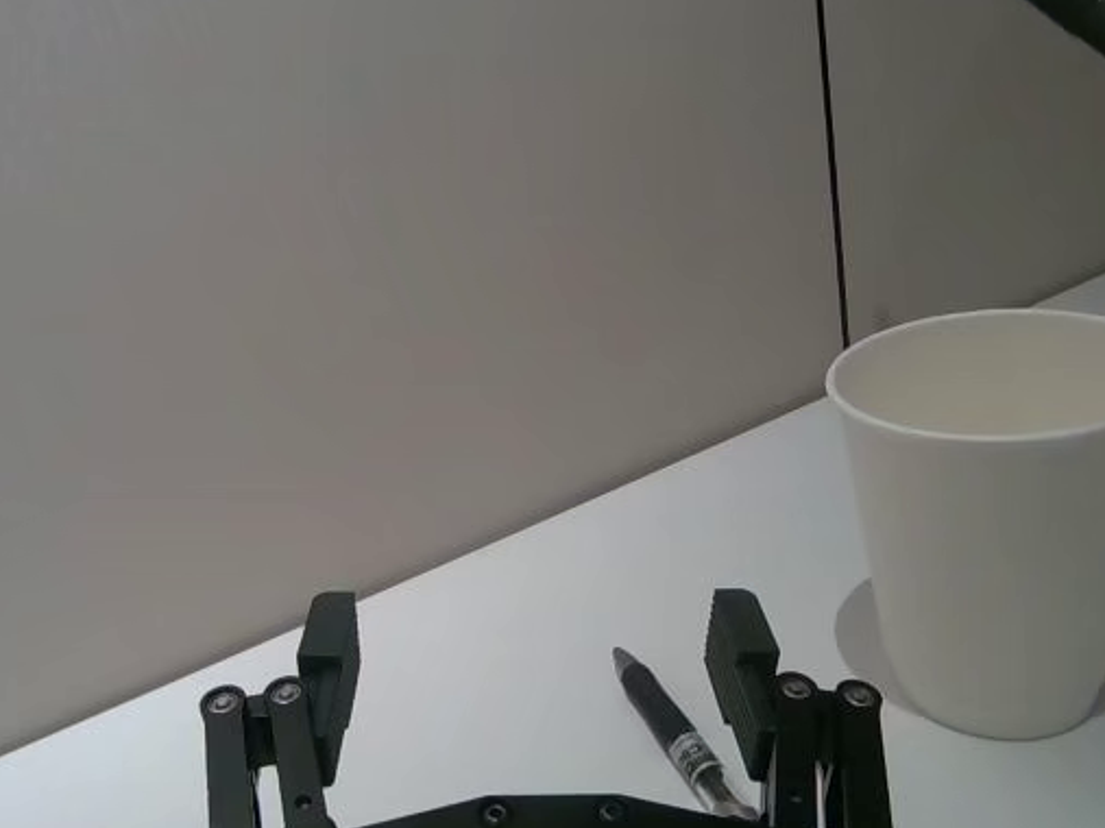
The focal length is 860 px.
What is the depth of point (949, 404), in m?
0.281
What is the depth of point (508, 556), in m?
0.424
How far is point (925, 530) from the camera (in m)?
0.230
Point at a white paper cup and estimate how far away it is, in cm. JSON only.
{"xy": [1003, 517], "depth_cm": 22.1}
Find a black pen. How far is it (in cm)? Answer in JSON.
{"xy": [676, 739], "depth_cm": 28.1}
